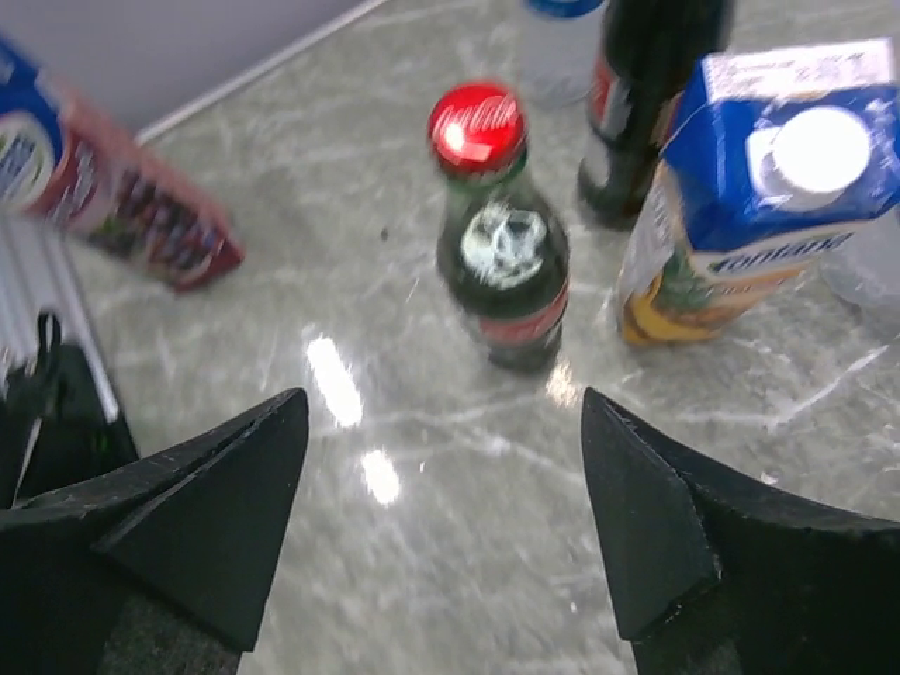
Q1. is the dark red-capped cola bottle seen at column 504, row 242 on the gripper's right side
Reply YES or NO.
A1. YES

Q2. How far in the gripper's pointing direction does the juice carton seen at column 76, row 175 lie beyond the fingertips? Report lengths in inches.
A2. about 7.4 in

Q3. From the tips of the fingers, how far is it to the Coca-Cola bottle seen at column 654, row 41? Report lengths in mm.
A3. about 198 mm

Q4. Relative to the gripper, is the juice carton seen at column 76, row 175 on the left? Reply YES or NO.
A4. YES

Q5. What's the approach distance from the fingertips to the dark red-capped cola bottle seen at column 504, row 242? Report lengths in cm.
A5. about 8.6 cm

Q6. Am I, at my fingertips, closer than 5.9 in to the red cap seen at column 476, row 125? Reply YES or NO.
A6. YES

